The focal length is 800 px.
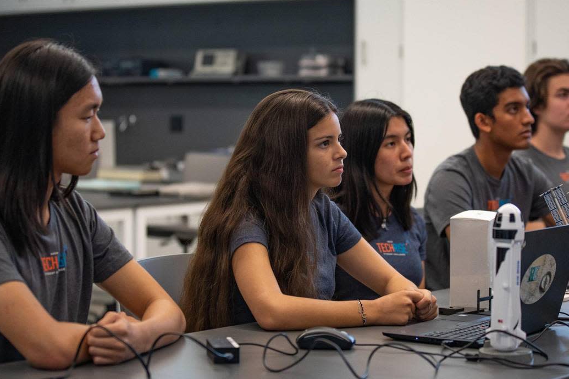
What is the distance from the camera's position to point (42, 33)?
7184 mm

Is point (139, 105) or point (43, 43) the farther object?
point (139, 105)

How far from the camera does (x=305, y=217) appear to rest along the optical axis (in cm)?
183

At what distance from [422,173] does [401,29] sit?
991mm

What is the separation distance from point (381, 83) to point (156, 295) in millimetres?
4074

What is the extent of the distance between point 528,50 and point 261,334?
3752mm

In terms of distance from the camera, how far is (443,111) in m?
5.08

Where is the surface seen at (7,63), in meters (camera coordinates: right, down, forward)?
(-0.50, -0.23, 1.43)

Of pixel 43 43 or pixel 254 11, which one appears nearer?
pixel 43 43

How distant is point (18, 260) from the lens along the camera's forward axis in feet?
4.70

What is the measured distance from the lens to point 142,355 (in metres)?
1.40

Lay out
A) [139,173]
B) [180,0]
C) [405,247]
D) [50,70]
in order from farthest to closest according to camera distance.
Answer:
[180,0]
[139,173]
[405,247]
[50,70]

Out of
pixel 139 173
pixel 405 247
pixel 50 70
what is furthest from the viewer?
pixel 139 173

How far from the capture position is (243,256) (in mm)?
1681

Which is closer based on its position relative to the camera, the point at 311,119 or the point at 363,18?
the point at 311,119

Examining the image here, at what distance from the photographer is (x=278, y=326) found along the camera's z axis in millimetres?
1591

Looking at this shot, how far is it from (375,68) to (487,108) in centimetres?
281

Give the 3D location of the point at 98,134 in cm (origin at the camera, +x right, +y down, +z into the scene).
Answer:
(-35, -10, 151)

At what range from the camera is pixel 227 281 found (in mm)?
1731

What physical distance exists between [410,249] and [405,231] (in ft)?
0.21

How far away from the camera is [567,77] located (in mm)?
3442

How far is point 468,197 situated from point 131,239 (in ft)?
6.31

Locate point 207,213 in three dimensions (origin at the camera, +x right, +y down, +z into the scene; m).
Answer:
(-0.17, 0.06, 1.81)
